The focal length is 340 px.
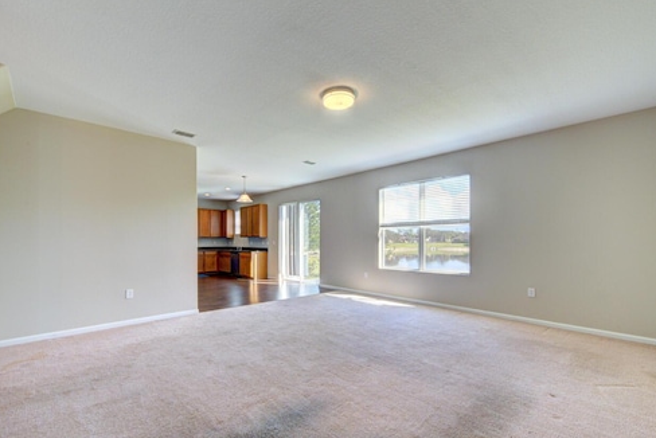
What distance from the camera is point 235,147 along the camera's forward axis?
495 centimetres

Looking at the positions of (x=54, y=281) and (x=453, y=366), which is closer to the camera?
(x=453, y=366)

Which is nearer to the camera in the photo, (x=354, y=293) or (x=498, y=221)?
(x=498, y=221)

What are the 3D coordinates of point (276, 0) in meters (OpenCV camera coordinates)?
(-0.31, -1.25, 1.97)

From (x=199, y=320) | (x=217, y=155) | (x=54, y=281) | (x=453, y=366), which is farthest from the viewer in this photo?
(x=217, y=155)

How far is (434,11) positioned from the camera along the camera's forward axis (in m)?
2.10

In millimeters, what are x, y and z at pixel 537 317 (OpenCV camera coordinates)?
(2698, 1296, 4478)

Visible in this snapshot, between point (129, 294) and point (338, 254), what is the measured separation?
4.18 m

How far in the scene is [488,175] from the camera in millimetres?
5010

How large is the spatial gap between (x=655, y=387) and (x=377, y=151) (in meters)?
3.94

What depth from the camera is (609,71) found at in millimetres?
2955

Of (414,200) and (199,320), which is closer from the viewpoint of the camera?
(199,320)

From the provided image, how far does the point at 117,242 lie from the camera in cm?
415

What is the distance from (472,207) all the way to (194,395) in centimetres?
444

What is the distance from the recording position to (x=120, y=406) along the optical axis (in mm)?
2161

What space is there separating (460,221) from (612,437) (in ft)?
11.8

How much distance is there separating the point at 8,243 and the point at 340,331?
12.3 ft

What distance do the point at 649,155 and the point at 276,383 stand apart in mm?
4455

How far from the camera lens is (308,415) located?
210cm

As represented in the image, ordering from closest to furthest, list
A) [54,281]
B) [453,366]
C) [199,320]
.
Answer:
[453,366]
[54,281]
[199,320]

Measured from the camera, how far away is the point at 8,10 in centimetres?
197

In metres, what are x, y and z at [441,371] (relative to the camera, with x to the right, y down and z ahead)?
(0.95, 1.30, 2.85)

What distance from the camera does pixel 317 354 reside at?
3.23 m
